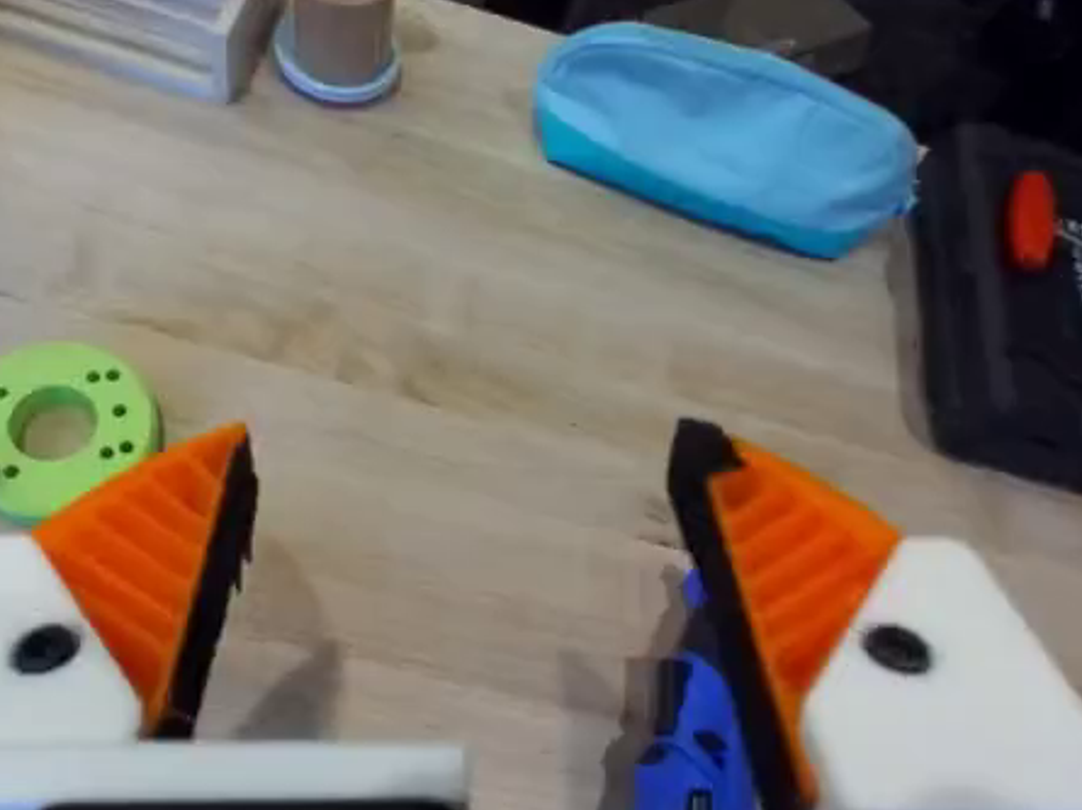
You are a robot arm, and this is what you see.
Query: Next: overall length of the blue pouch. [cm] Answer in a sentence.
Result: In real life, the blue pouch is about 24.1 cm long.
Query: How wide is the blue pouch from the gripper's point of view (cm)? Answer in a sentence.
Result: The physical width of the blue pouch comes out to 10.4 cm.
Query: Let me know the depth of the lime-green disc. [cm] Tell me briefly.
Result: The lime-green disc is at a depth of 41.9 cm.
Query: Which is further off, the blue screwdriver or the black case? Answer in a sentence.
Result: Seen from the camera, of the blue screwdriver and the black case the further one is the black case.
